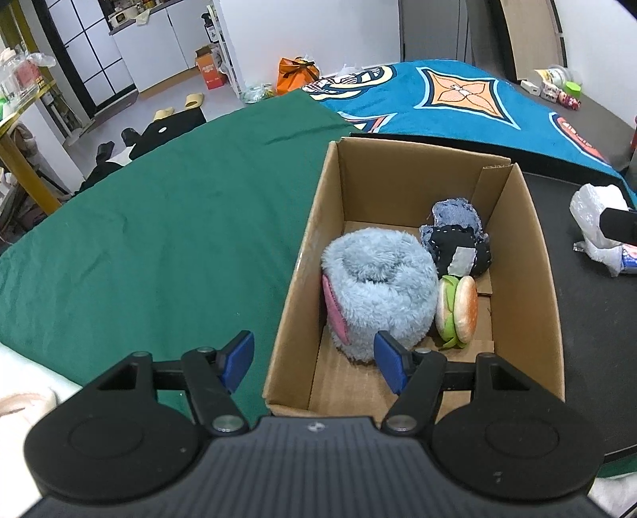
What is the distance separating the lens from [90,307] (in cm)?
31.2

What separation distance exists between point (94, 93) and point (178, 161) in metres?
3.002

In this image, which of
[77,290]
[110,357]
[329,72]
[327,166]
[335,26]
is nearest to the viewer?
[327,166]

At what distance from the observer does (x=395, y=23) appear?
118.3cm

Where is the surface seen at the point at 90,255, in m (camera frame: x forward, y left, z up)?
(0.368, 0.351, 0.014)

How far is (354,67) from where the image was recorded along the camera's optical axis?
120.6 centimetres

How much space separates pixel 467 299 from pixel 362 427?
0.487 feet

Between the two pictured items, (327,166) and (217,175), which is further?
(217,175)

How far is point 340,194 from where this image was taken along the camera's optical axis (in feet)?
0.837

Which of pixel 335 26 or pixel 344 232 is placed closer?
pixel 344 232

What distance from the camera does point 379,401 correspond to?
19.6 cm

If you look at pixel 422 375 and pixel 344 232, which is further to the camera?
pixel 344 232

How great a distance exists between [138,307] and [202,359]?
10.52 inches

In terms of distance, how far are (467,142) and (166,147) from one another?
501 mm

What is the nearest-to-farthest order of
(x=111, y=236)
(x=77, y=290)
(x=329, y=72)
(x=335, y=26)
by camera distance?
(x=77, y=290) < (x=111, y=236) < (x=335, y=26) < (x=329, y=72)

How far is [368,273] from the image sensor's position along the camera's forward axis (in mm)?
184

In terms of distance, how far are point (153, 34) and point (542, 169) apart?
2.661 m

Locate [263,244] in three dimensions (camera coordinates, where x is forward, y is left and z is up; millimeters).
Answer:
(314, 54, 21)

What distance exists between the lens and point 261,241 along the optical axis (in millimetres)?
318

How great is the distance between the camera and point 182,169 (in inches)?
16.87

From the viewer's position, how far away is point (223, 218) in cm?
34.8

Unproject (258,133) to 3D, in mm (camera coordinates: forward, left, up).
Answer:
(441, 90, 212)

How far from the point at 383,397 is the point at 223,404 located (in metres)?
0.162
